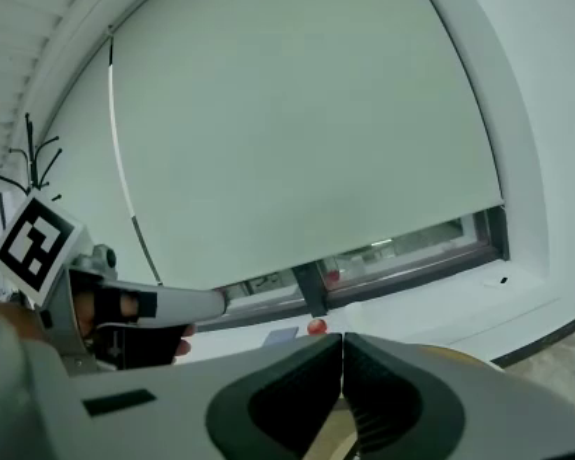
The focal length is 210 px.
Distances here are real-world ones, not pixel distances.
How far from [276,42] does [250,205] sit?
2.187 ft

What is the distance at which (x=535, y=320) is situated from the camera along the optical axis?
1.330 feet

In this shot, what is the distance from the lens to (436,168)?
1.995ft

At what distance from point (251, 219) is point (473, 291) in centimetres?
92.2

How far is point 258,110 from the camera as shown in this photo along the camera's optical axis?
0.785 meters

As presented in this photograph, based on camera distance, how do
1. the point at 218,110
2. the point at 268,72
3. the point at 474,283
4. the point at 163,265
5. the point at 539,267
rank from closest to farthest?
the point at 539,267 < the point at 474,283 < the point at 268,72 < the point at 218,110 < the point at 163,265

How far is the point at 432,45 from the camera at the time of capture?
51.7 cm

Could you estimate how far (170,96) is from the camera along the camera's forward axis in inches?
36.04

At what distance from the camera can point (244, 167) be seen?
2.779 ft

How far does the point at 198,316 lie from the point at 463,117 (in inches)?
35.86

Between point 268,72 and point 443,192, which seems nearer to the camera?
point 443,192

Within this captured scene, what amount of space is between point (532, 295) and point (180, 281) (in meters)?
1.547

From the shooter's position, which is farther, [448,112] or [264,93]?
[264,93]

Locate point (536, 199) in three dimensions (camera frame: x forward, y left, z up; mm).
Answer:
(376, -769, 106)

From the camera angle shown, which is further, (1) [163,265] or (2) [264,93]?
(1) [163,265]

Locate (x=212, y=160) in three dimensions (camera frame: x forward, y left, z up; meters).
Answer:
(0.891, 0.321, 0.287)

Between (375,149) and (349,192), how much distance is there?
18.0 centimetres

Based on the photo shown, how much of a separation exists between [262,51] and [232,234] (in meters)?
0.765

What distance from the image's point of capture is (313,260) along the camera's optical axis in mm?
829

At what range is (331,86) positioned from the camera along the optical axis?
67.8 centimetres

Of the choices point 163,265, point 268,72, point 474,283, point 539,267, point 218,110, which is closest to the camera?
point 539,267

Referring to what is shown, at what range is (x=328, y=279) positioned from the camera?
109.7 centimetres

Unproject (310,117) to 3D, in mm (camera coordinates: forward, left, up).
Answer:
(725, -69, 411)
